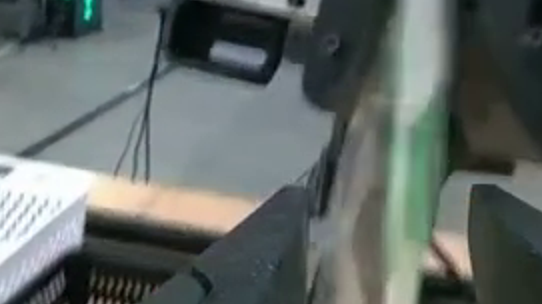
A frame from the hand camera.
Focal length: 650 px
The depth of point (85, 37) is 480 cm.
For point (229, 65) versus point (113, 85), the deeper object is point (113, 85).
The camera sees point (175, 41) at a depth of 21 cm.
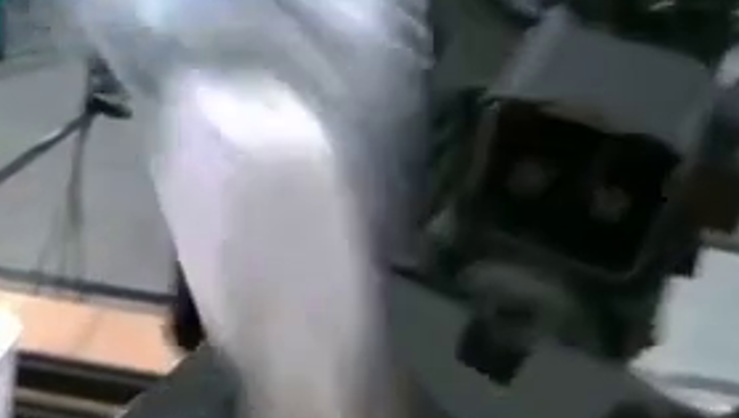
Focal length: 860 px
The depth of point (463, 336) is 21 cm.
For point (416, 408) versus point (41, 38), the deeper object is point (41, 38).
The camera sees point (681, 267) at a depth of 21 cm.
